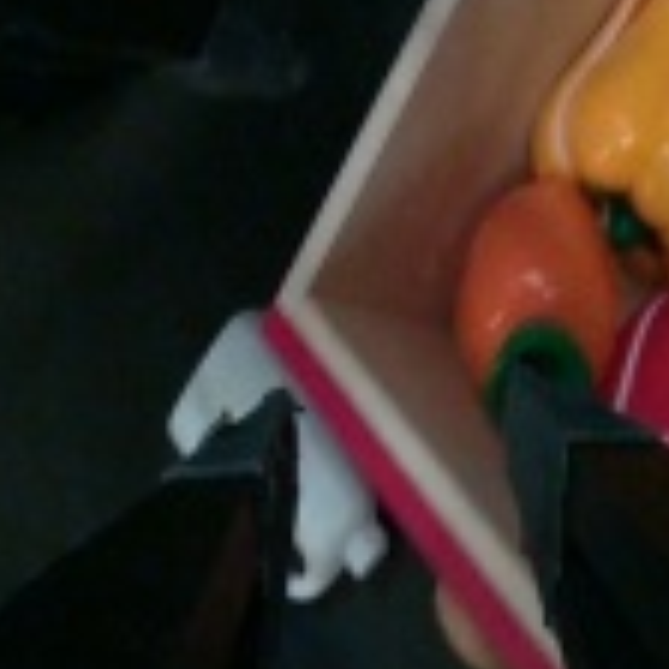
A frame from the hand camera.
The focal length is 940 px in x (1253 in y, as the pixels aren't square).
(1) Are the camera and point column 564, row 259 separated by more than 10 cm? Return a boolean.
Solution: true
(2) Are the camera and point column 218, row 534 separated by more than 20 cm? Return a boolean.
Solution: false
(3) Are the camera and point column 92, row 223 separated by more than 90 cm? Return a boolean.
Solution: false
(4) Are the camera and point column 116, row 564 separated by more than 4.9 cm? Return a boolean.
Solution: true
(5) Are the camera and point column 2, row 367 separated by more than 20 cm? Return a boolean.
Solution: true
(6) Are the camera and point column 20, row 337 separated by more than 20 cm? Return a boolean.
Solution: true
